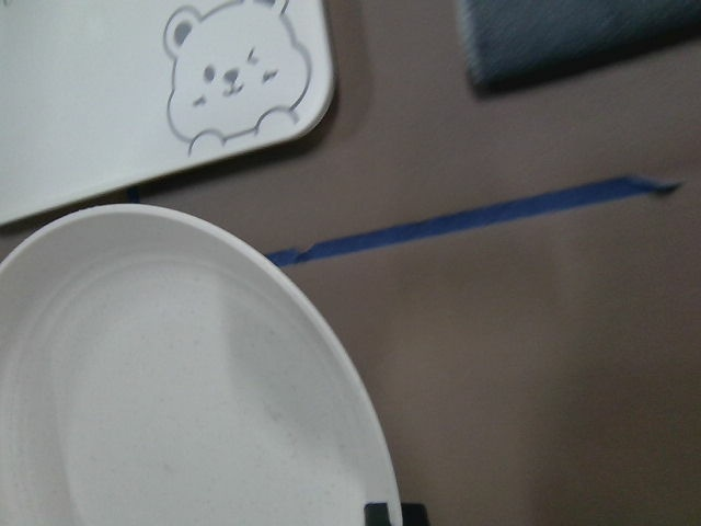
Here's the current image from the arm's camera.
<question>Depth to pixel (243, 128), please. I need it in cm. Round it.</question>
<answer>approximately 31 cm</answer>
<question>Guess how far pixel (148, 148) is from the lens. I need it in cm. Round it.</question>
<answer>approximately 35 cm</answer>
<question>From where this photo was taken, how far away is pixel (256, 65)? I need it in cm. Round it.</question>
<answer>approximately 31 cm</answer>
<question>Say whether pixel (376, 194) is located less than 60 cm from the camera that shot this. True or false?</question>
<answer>true</answer>
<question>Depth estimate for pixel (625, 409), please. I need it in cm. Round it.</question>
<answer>approximately 23 cm</answer>
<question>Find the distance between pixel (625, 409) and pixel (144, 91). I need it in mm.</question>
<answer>approximately 346 mm</answer>
